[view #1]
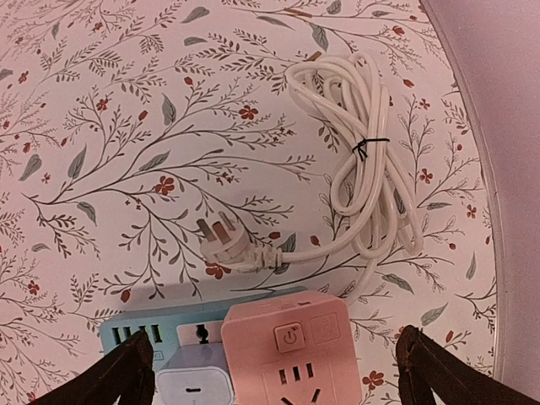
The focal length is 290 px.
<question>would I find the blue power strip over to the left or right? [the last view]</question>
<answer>left</answer>
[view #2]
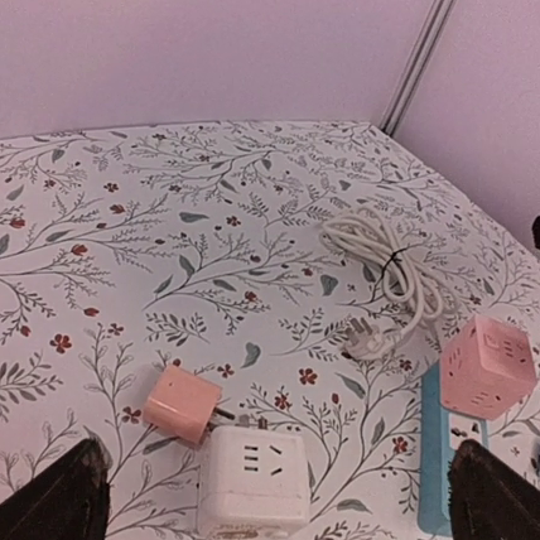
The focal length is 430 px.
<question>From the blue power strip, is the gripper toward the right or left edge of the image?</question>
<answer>left</answer>
